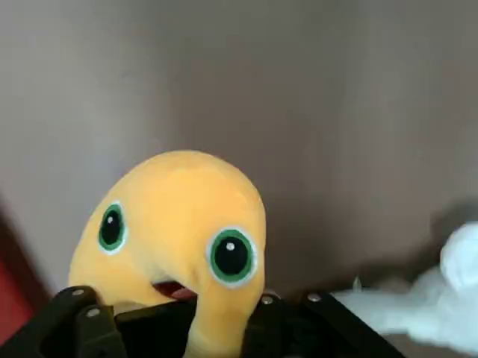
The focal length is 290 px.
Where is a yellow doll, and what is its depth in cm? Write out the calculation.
Pixel: (181, 220)
Edge pixels: (153, 304), (237, 169)
Size in pixels = sqrt((237 - 153)^2 + (304 - 169)^2) = 159 px
True size ≈ 6.0 cm
Distance = focal length * true size / size in pixels = 290 * 6.0 / 159 = 10.9 cm
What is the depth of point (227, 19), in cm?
24.7
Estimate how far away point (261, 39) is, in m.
0.253
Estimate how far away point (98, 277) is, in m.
0.111
